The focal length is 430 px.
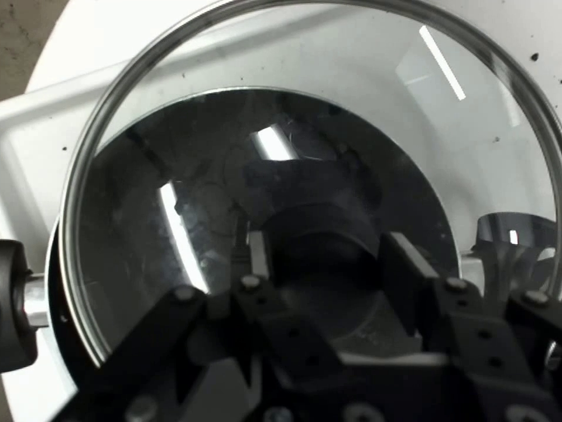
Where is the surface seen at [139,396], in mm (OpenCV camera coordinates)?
(-28, 36, 82)

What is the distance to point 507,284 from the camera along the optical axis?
0.230 meters

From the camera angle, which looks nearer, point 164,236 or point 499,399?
point 499,399

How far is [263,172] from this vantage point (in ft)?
0.718

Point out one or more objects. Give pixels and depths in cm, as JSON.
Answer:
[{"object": "lid", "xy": [485, 146], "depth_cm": 36.5}]

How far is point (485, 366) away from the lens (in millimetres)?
91

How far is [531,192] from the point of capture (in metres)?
0.371

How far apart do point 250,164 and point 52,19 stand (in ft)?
3.484

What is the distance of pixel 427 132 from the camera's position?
1.182 ft

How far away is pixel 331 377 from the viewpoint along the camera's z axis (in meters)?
0.084

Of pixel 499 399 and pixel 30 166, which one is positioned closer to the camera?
pixel 499 399

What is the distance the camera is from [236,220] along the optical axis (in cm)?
21.6

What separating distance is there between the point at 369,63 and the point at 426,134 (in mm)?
74

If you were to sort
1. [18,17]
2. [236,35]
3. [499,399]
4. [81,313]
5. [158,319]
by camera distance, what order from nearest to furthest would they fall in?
1. [499,399]
2. [158,319]
3. [81,313]
4. [236,35]
5. [18,17]

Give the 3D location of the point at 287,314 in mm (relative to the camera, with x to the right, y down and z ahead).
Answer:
(1, 25, 104)

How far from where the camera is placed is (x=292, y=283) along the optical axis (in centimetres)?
16.7

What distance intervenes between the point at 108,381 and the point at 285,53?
30.3cm
